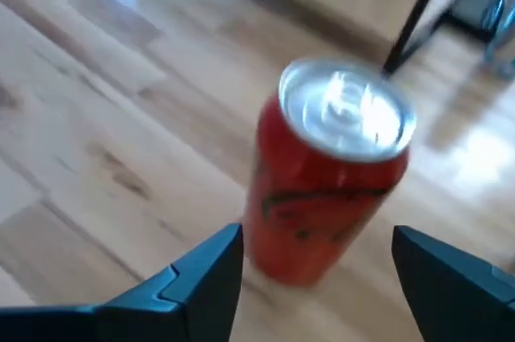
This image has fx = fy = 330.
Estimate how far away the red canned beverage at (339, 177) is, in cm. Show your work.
True size ≈ 5.2 cm
Endpoints: (257, 161), (392, 188)
Apparent size = √((392 - 257)² + (188 - 161)²) = 138 px
Distance = focal length · true size / apparent size = 330 · 5.2 / 138 = 12.4 cm
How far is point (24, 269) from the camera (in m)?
0.180
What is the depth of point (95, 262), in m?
0.189
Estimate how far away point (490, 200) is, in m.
0.276
